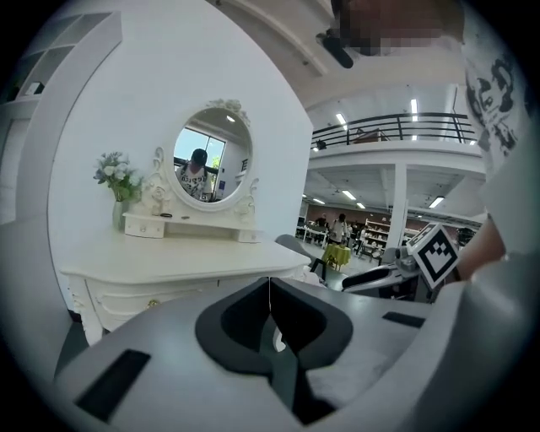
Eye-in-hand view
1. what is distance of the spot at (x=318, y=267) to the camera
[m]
1.127 m.
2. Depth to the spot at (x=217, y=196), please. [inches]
28.2 in.
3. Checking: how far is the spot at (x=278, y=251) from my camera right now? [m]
0.688 m.
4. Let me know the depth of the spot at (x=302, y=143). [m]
1.114 m.
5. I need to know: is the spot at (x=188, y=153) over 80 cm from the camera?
No.
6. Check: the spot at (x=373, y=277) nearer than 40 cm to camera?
Yes.
